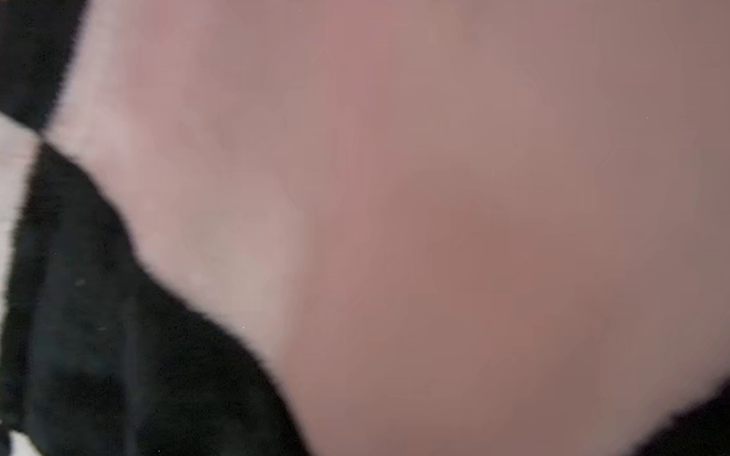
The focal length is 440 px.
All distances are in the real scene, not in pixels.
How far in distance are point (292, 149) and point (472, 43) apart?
3.9cm

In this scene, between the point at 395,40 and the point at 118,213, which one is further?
the point at 118,213

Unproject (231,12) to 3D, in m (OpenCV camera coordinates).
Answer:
(-0.031, -0.045, 0.102)

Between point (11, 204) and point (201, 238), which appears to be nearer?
point (201, 238)

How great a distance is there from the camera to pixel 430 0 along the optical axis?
0.086m

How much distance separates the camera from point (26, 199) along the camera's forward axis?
12.7cm

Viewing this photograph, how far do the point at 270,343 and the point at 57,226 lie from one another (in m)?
0.080

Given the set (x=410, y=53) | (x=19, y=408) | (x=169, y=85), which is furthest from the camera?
(x=19, y=408)

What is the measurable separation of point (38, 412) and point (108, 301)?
79 mm

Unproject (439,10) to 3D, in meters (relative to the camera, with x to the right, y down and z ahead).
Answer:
(0.012, -0.035, 0.086)

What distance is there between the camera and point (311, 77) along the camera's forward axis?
9.4 cm

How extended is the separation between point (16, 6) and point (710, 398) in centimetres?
19.3

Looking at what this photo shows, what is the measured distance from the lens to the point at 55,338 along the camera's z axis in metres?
0.134

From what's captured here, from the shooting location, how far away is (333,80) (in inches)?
3.64

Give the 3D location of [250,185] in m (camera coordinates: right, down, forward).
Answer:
(-0.027, -0.009, 0.101)

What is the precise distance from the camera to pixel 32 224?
12.5 centimetres

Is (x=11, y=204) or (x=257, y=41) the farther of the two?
(x=11, y=204)

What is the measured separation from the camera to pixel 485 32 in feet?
0.274

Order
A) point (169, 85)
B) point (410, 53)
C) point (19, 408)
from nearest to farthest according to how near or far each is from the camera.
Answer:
point (410, 53) < point (169, 85) < point (19, 408)

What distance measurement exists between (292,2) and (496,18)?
41 mm

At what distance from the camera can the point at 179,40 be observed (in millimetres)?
109

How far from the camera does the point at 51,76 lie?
0.413 feet
